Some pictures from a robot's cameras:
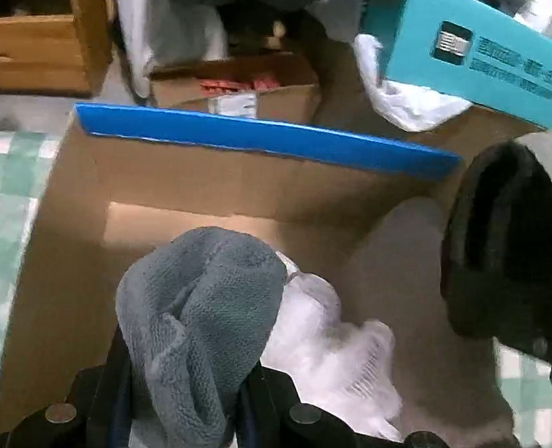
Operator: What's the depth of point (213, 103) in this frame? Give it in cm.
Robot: About 61 cm.
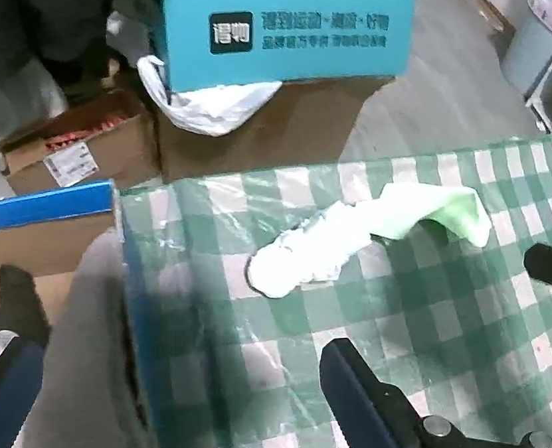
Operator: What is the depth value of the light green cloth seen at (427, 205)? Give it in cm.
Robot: Roughly 34 cm from the viewpoint.
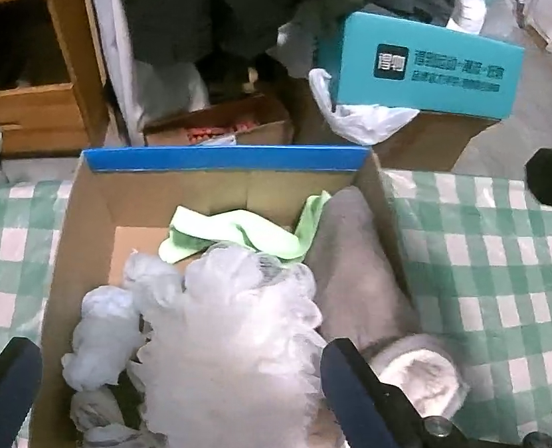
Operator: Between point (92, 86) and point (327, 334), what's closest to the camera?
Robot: Point (327, 334) is nearer the lens.
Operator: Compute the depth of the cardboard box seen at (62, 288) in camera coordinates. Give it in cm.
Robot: That's 24 cm.
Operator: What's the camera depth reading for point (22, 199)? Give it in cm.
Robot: Maybe 37 cm.
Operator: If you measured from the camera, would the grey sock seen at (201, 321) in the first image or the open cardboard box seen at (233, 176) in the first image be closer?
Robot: The grey sock, I think.
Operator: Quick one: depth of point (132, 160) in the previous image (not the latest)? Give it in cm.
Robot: Maybe 68 cm.
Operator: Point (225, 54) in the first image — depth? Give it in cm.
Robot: The depth is 72 cm.
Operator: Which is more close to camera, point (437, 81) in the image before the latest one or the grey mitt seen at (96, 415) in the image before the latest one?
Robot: The grey mitt seen at (96, 415) in the image before the latest one is closer to the camera.
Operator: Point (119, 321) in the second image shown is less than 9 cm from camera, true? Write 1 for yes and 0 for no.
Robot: 0
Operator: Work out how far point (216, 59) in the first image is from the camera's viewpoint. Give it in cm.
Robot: About 70 cm.
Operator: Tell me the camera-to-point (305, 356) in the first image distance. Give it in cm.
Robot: It's roughly 14 cm from the lens.
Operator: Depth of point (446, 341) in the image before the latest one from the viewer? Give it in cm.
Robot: About 33 cm.
